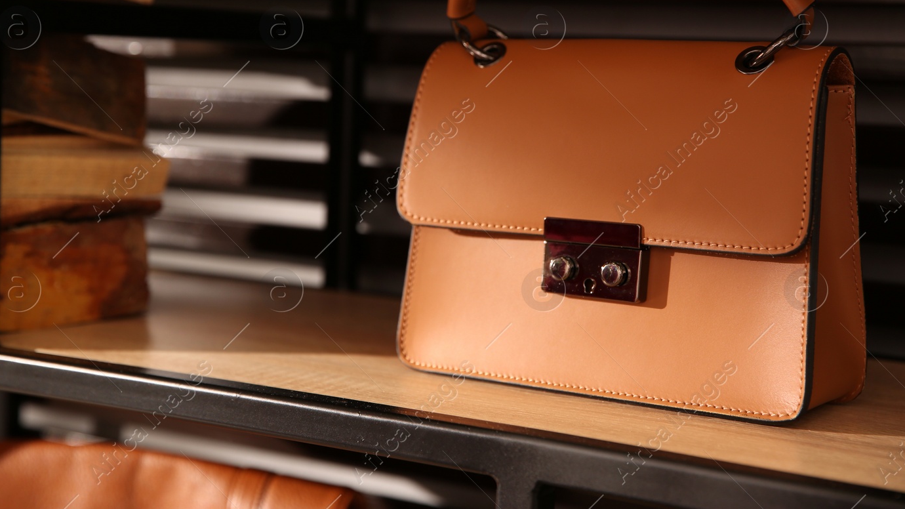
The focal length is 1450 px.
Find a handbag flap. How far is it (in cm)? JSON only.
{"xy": [618, 141], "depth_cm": 73.1}
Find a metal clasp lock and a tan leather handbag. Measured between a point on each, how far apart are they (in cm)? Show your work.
Metal clasp lock: at (594, 260), depth ≈ 72.1 cm
Tan leather handbag: at (637, 202), depth ≈ 71.6 cm
Difference across the image ≈ 3.5 cm
Depth difference = 72.1 - 71.6 = 0.5 cm
Total distance = sqrt(difference across the image^2 + depth difference^2) = sqrt(3.5^2 + 0.5^2) = 3.5 cm
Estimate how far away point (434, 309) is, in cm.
76.3
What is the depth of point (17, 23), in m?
0.79
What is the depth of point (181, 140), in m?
1.08
